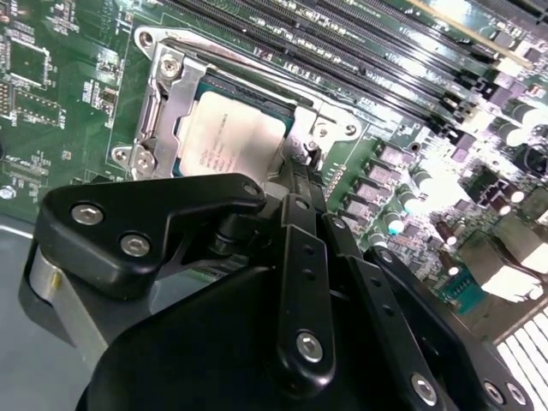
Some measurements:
Question: Depth of the surface at (195, 331) from the viewer?
Options: 3.6 cm | 19.7 cm | 6.4 cm | 11.2 cm
Answer: 6.4 cm

Question: Is the gap between the camera and the surface at (431, 221) smaller than 30 cm?
Options: No | Yes
Answer: Yes

Question: How far would I have to move to get from the surface at (337, 108) to the surface at (431, 221) in a straight line?
Options: 8.2 cm | 3.7 cm | 5.5 cm
Answer: 8.2 cm

Question: how far is it the surface at (483, 237) to the surface at (195, 331)
Options: 16.9 cm | 33.6 cm
Answer: 16.9 cm

Question: Depth estimate for the surface at (257, 212), please.
Options: 18.4 cm | 11.1 cm | 6.7 cm
Answer: 11.1 cm

Question: Distance from camera: which is greater, the surface at (477, 241) or the surface at (337, 108)?
Options: the surface at (477, 241) | the surface at (337, 108)
Answer: the surface at (477, 241)

